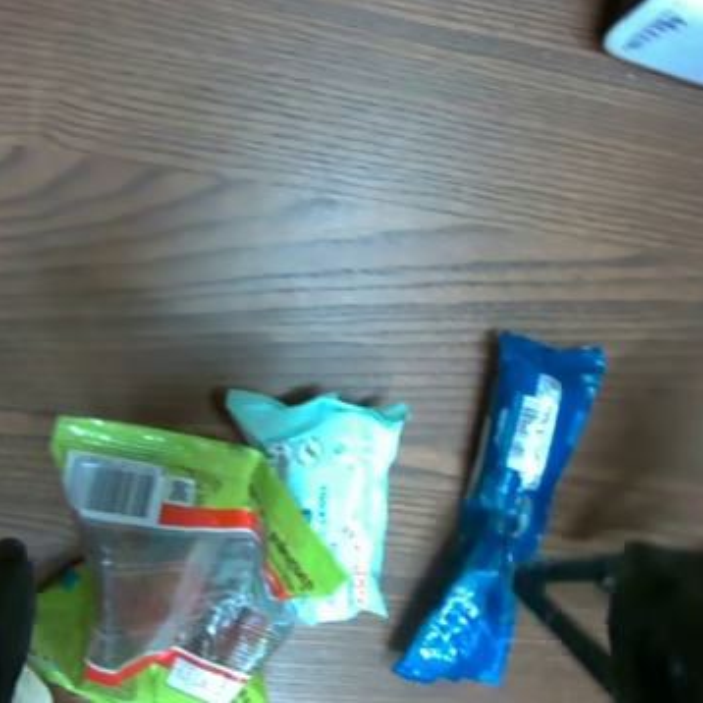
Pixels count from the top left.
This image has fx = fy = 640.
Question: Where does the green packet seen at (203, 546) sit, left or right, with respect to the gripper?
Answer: left

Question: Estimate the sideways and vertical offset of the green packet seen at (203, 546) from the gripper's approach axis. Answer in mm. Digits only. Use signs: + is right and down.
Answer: (-44, 113)

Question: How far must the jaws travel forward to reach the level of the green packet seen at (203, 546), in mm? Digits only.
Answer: 127

